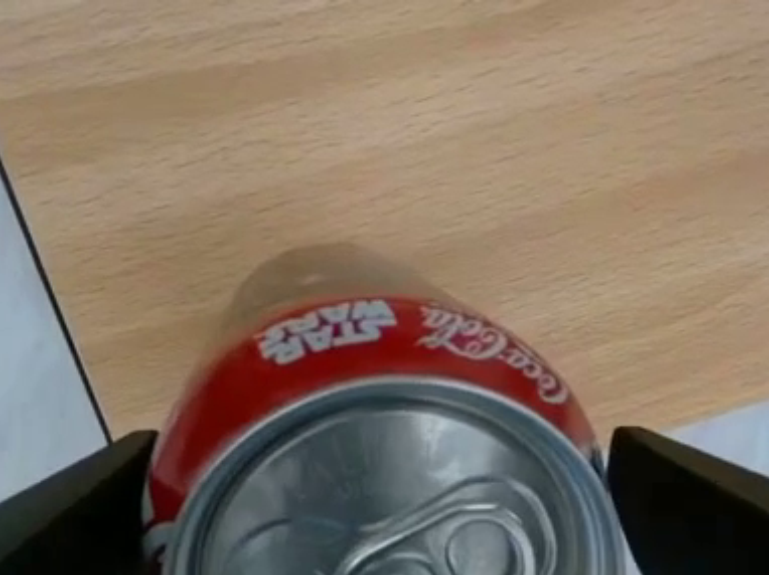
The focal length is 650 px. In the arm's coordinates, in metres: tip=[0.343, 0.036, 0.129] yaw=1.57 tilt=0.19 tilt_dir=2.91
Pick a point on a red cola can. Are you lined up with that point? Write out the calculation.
Red cola can: at (381, 539)
Going straight down, the gripper lands at: (388, 470)
Error right in the image: about -0.005 m
Error up in the image: about 0.000 m
Image right, in the arm's axes = (cos(yaw), sin(yaw)) = (cos(1.57), sin(1.57)) = (0.001, 1.000)
Image up, in the arm's axes = (-sin(yaw), cos(yaw)) = (-1.000, 0.001)
Move = error right * image right + error up * image up = -0.005 * (0.001, 1.000) + 0.000 * (-1.000, 0.001) = (0.000, -0.005) m
Goal = tip + move = (0.343, 0.036) + (0.000, -0.005) = (0.343, 0.031) m
Distance to move = sqrt(0.000^2 + (-0.005)^2) = 0.005 m
Lined up (within 0.02 m)? 0.005 < 0.02, so yes
